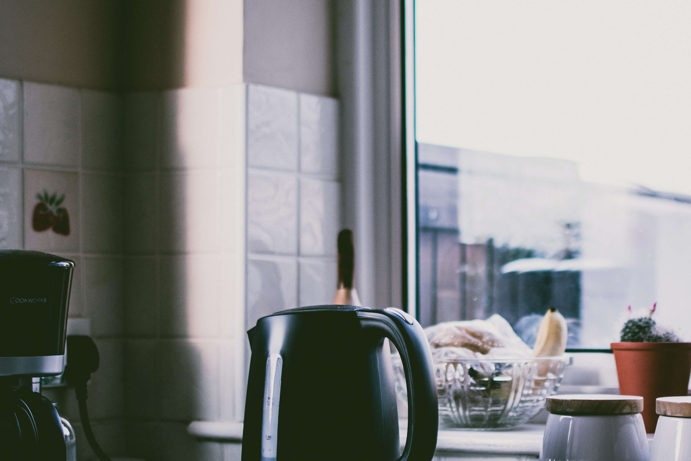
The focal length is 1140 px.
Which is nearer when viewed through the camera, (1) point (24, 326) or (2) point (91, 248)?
(1) point (24, 326)

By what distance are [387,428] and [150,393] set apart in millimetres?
606

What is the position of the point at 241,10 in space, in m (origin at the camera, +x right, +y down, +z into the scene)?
(-0.15, -0.32, 1.66)

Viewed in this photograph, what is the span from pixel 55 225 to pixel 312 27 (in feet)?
1.62

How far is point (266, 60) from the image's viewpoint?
169 cm

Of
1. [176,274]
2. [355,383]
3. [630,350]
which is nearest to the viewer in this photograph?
[355,383]

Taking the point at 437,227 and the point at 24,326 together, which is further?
the point at 437,227

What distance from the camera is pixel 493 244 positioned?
1751 millimetres

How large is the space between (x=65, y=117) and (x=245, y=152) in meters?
0.27

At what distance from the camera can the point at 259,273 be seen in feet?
5.39

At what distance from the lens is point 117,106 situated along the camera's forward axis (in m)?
1.76

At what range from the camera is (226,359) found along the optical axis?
64.3 inches

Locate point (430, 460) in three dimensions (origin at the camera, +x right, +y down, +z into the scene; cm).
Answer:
(9, 24, 116)

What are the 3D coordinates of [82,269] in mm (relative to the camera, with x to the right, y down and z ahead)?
(-388, 57, 1686)

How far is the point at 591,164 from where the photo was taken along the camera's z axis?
5.51ft

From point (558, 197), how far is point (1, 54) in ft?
2.70

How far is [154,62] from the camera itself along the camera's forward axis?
1.74m

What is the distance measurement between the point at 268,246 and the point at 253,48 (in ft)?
0.95

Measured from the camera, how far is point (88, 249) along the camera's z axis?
170 cm

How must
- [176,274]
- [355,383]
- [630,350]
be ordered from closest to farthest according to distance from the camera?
[355,383], [630,350], [176,274]

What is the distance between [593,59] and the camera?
169cm

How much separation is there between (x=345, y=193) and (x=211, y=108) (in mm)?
265

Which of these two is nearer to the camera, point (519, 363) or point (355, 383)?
point (355, 383)
